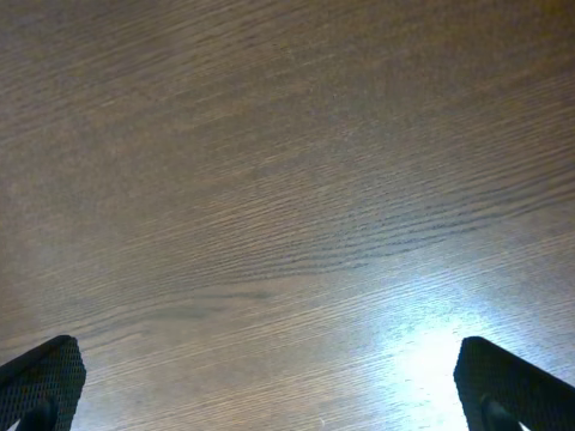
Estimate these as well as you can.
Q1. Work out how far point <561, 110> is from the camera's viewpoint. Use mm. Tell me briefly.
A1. Measured from the camera, point <561, 110> is 271 mm away.

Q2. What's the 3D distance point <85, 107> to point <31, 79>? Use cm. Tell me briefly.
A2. Point <85, 107> and point <31, 79> sit about 4.2 cm from each other.

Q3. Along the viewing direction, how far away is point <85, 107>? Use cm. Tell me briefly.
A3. Measured from the camera, point <85, 107> is 26.4 cm away.

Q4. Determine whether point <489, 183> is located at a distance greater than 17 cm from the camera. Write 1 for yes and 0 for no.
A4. 1

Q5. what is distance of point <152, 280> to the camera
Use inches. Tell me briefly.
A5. In camera coordinates, point <152, 280> has a depth of 11.3 in.

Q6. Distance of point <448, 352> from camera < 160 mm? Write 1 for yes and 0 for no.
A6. 0

